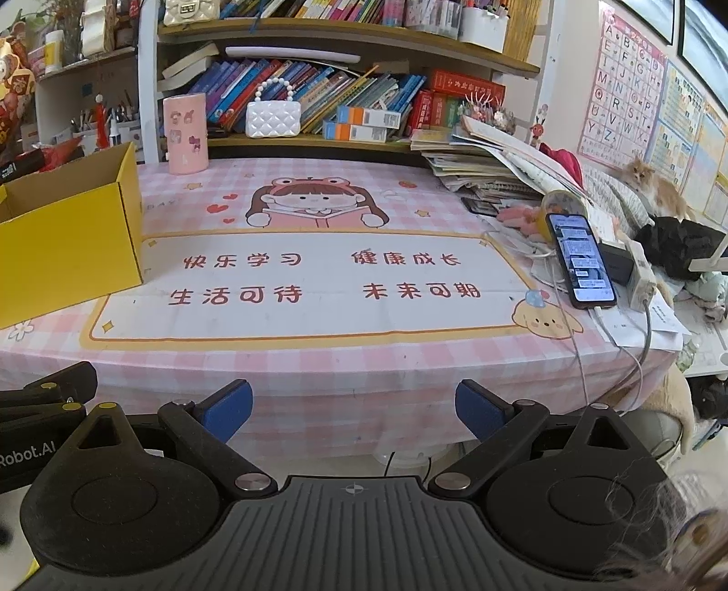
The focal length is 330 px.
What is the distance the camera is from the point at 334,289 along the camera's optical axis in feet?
1.146

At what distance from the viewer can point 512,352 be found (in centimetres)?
30.5

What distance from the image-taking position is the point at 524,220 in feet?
1.700

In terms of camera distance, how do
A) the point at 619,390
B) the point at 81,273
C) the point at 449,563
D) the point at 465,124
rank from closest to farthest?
the point at 449,563, the point at 81,273, the point at 619,390, the point at 465,124

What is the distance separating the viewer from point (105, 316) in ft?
0.911

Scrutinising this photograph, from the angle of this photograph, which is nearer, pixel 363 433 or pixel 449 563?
pixel 449 563

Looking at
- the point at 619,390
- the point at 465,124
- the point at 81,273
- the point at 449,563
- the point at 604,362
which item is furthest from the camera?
the point at 465,124

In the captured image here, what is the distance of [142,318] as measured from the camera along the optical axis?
284mm

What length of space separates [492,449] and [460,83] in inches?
36.77

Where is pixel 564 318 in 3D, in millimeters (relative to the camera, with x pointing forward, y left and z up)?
(355, -259, -20)

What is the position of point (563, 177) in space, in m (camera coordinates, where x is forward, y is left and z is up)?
(0.569, -0.436, 0.257)

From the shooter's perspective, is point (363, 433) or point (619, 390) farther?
point (619, 390)

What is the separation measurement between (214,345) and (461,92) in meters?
0.857

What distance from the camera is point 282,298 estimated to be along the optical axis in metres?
0.330

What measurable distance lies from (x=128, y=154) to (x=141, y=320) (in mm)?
220

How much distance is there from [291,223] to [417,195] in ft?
0.864

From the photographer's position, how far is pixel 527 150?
0.611m

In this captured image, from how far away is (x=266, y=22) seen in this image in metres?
0.519

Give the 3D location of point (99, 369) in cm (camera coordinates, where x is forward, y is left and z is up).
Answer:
(23.7, 22.4, -5.9)

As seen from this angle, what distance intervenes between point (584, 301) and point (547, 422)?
15.33 inches

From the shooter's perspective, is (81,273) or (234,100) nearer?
(81,273)

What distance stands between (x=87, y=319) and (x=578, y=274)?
59.5 centimetres

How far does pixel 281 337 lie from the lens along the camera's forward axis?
0.951 ft
